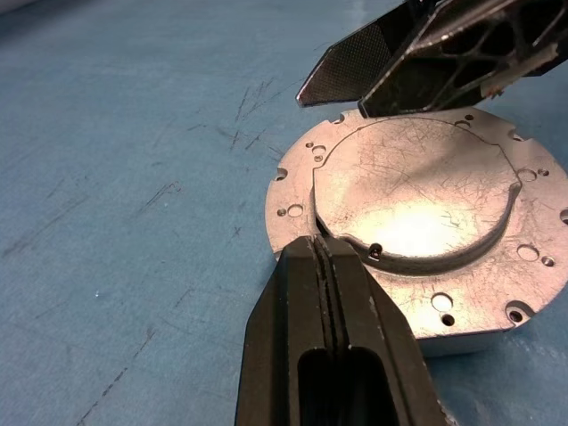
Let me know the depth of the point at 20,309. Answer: About 5.6 inches from the camera.
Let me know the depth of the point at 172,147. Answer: About 8.3 inches from the camera.
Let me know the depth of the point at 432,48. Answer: About 3.5 inches from the camera.
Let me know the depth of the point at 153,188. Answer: About 7.4 inches from the camera.
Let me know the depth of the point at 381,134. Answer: About 5.2 inches from the camera.
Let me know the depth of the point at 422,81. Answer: About 3.9 inches from the camera.
